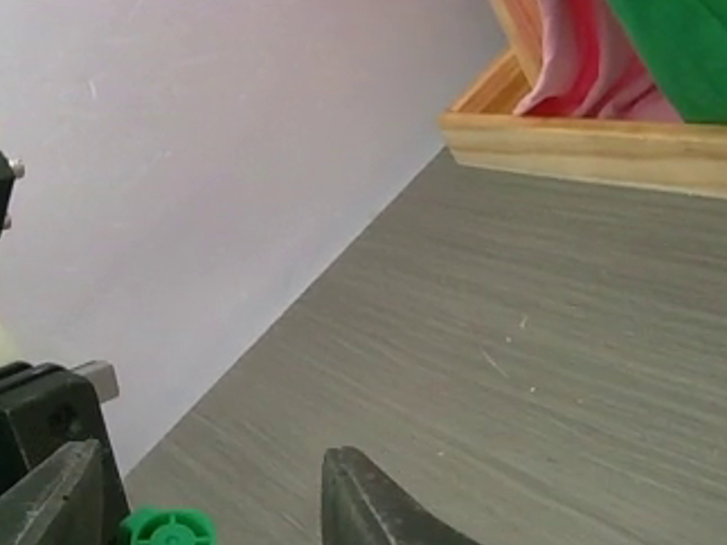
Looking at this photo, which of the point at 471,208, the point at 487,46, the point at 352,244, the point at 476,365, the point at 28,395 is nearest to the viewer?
the point at 28,395

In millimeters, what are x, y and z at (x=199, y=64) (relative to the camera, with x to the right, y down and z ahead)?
(-147, -184, 792)

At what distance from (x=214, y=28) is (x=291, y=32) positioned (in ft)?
0.254

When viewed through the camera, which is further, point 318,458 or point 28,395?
point 318,458

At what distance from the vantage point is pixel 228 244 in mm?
839

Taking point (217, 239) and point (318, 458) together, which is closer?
point (318, 458)

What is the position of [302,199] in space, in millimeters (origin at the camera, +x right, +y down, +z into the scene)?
(-61, -71, 875)

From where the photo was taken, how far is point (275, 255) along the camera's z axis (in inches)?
34.24

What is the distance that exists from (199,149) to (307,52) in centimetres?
13.9

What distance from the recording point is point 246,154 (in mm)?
834

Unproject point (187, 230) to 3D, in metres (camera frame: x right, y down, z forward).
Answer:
(-0.163, -0.039, 0.814)

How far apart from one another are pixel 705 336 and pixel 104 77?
504 millimetres

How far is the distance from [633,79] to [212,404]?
0.427 m

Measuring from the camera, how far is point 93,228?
0.763 meters

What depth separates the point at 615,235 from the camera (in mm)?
677

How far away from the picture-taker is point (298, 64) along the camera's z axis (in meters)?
0.846

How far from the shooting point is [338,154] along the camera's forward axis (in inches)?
35.00

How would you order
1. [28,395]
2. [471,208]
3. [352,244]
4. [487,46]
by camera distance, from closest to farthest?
[28,395]
[471,208]
[352,244]
[487,46]

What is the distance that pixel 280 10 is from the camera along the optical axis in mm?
826

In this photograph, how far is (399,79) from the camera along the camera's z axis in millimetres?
911

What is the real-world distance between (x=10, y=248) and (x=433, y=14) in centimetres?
47.3

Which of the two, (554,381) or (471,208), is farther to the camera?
(471,208)

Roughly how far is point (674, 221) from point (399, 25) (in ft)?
1.198
